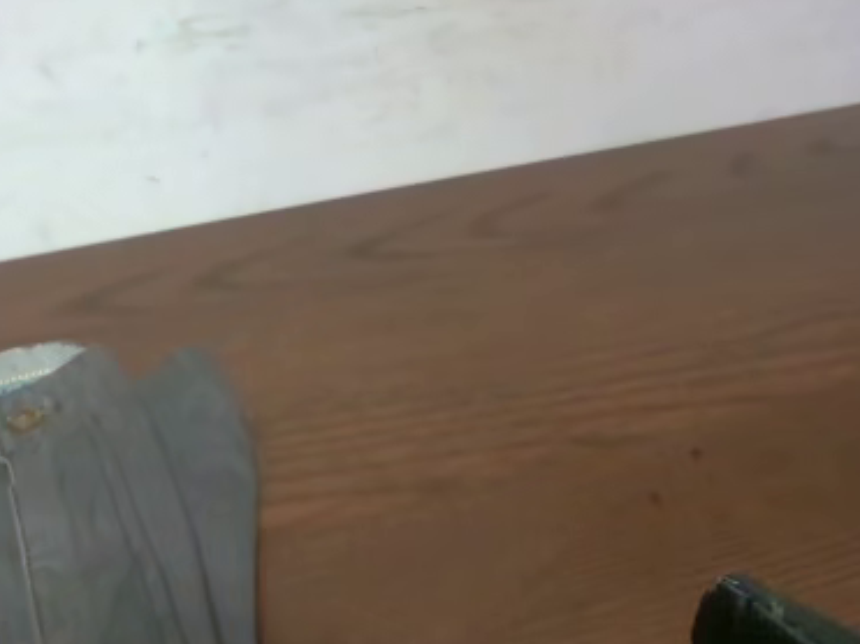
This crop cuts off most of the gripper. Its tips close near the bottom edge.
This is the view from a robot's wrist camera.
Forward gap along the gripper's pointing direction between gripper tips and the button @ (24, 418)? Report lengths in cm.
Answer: 20.9
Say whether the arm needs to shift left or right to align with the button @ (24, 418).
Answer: left
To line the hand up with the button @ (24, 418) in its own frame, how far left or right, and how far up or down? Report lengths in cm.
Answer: 14.0 left, then 9.7 down
